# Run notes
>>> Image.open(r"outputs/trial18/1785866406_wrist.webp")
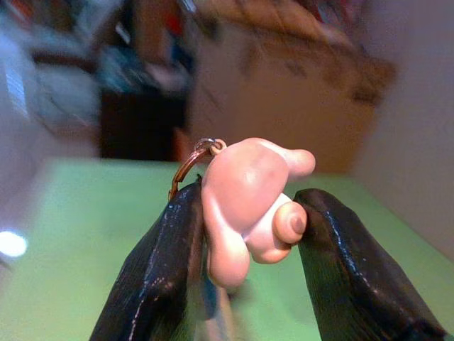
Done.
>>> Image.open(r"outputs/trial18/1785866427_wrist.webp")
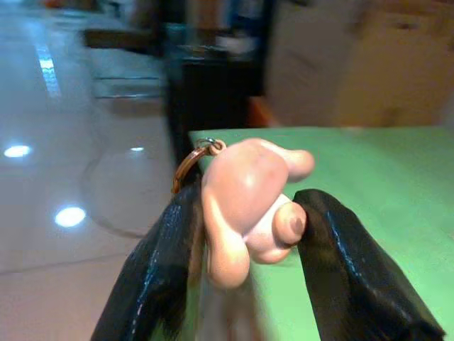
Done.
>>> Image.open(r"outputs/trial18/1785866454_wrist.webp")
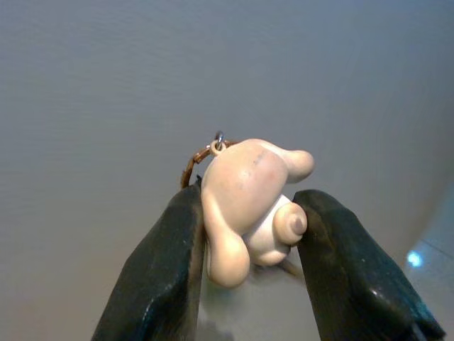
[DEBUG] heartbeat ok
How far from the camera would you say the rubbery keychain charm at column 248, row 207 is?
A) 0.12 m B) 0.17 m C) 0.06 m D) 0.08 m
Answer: D) 0.08 m
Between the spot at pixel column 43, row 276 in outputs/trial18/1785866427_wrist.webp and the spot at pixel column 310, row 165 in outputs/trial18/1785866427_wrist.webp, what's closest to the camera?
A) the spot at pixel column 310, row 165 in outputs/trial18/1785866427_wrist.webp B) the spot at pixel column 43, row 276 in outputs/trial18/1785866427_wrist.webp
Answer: A) the spot at pixel column 310, row 165 in outputs/trial18/1785866427_wrist.webp
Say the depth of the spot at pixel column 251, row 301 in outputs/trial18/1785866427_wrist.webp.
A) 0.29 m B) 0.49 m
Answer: A) 0.29 m
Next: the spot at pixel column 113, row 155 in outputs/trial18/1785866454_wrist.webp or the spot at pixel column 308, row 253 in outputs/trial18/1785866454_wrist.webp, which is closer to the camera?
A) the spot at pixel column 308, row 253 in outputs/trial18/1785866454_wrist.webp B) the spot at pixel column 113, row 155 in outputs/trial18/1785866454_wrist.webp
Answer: A) the spot at pixel column 308, row 253 in outputs/trial18/1785866454_wrist.webp
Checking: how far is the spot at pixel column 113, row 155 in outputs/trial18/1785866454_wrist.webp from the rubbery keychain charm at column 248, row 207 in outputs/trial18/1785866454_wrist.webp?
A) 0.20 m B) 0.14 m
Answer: B) 0.14 m
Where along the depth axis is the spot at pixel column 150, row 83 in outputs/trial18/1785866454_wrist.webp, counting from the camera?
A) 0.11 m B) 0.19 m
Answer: B) 0.19 m
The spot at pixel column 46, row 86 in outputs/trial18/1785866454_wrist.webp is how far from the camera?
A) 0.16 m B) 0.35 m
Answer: A) 0.16 m
